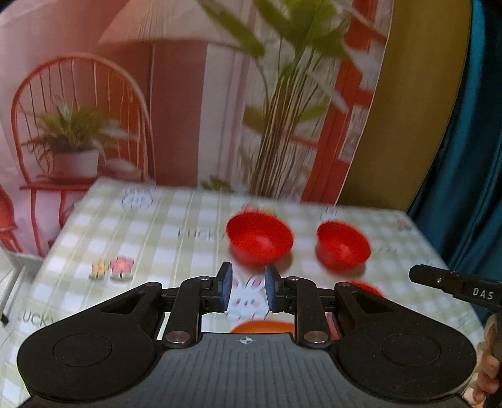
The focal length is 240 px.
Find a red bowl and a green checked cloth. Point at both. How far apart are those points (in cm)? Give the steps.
Red bowl: at (260, 238), depth: about 42.8 cm
Green checked cloth: at (169, 231), depth: about 41.7 cm
Difference in the image plane: about 16.4 cm
Depth difference = 42.8 - 41.7 = 1.1 cm
Straight-line distance = sqrt(difference in the image plane^2 + depth difference^2) = sqrt(16.4^2 + 1.1^2) = 16.4 cm
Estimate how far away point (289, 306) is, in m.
0.10
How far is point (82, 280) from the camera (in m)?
0.30
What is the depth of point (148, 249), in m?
0.38
